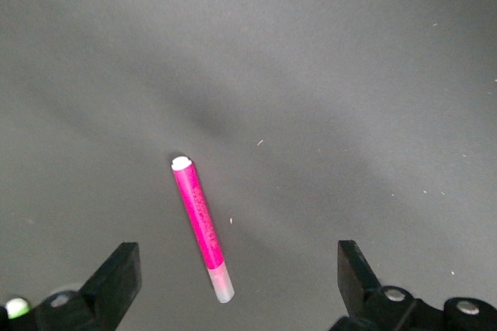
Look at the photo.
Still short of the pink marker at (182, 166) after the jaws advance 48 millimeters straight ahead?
yes

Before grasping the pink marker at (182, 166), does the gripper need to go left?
yes

